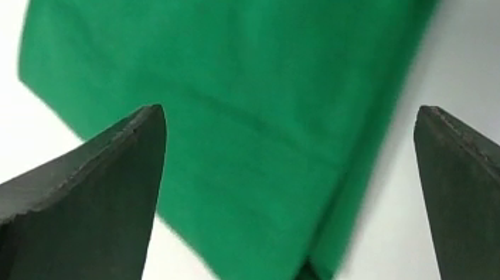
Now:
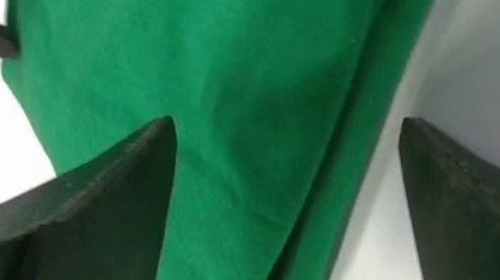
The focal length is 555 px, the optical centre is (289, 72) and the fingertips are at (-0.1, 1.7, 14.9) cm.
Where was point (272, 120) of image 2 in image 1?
[330, 84]
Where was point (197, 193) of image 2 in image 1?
[258, 150]
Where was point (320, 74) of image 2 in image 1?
[372, 45]
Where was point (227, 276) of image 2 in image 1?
[293, 211]
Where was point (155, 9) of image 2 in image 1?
[213, 1]
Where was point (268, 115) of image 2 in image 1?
[326, 80]
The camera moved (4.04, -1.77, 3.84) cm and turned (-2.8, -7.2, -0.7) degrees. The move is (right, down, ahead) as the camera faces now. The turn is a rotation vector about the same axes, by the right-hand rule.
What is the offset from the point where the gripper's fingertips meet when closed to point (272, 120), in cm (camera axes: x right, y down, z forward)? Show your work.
Match in image 1: (330, 84)
Lens distortion: small
Without the rotation = (330, 84) rotated by (2.8, 7.2, 0.7) degrees = (401, 58)
Shift in x = 401 - 272 = 129 px
Pixels from centre = 401 - 289 = 112 px
Depth = (focal length * move right - pixels from centre * move ahead) / shift = (555 * 4.04 - 112 * 3.84) / 129 = (2242.2 - 430.08) / 129 = 1812.12 / 129 = 14.0 cm
Right of the camera = (x - centre x) * depth / focal length = (272 - 289) * 14.0 / 555 = -0.4 cm
Down from the camera = (y - centre y) * depth / focal length = (120 - 72) * 14.0 / 555 = 1.2 cm
Offset = (right, down, depth) - fingertips = (-0.4, 1.2, 14.0) - (-0.1, 1.7, 14.9) = (-0.3, -0.5, -0.9) cm
Between the fingers? maybe
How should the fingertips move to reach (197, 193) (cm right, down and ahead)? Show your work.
Match in image 1: (258, 150)
Lens distortion: small
Without the rotation = (258, 150) rotated by (2.8, 7.2, 0.7) degrees = (327, 123)
Shift in x = 327 - 197 = 130 px
Pixels from centre = 327 - 289 = 38 px
Depth = (focal length * move right - pixels from centre * move ahead) / shift = (555 * 4.04 - 38 * 3.84) / 130 = (2242.2 - 145.92) / 130 = 2096.28 / 130 = 16.1 cm
Right of the camera = (x - centre x) * depth / focal length = (197 - 289) * 16.1 / 555 = -2.7 cm
Down from the camera = (y - centre y) * depth / focal length = (193 - 72) * 16.1 / 555 = 3.5 cm
Offset = (right, down, depth) - fingertips = (-2.7, 3.5, 16.1) - (-0.1, 1.7, 14.9) = (-2.6, 1.8, 1.2) cm
Between the fingers? no
